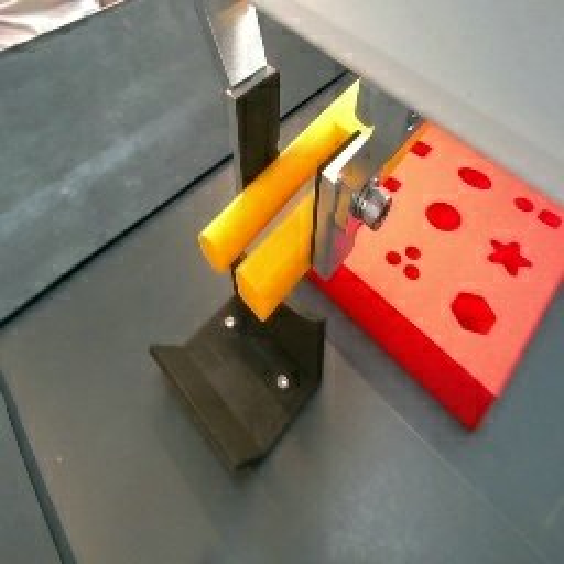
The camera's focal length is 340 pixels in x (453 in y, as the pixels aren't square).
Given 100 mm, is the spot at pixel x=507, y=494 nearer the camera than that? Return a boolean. false
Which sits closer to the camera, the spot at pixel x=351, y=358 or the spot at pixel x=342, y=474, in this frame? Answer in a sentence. Comparing the spot at pixel x=351, y=358 and the spot at pixel x=342, y=474, the smaller distance from the camera belongs to the spot at pixel x=342, y=474.
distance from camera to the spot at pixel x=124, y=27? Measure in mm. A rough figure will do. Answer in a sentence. The spot at pixel x=124, y=27 is at a depth of 470 mm.
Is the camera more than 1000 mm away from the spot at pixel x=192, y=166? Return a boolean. false
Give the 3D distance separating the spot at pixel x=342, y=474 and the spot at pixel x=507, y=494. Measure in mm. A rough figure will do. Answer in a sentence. The spot at pixel x=507, y=494 lies at a distance from the spot at pixel x=342, y=474 of about 128 mm.
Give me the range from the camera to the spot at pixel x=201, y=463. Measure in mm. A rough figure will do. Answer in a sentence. By my estimate, the spot at pixel x=201, y=463 is 294 mm from the camera.
